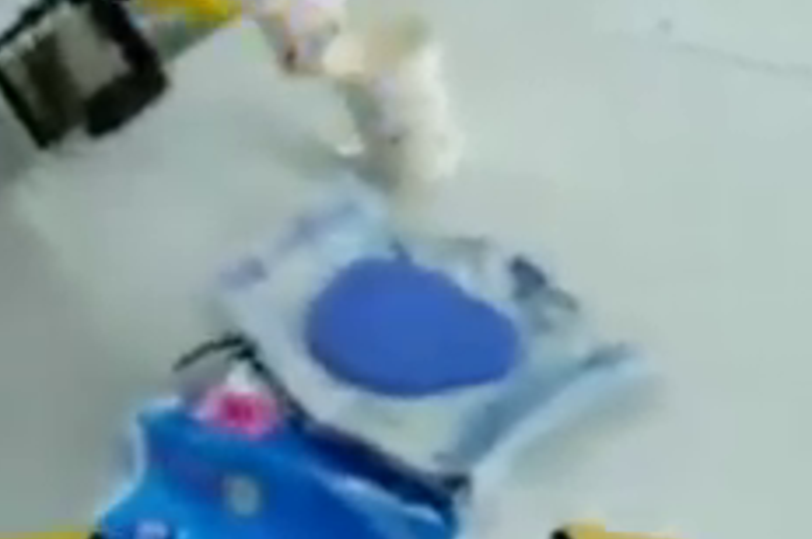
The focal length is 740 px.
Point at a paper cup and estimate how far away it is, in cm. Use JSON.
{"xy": [390, 75], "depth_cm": 38.6}
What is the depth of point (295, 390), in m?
0.288
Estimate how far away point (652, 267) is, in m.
0.308
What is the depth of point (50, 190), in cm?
66.4
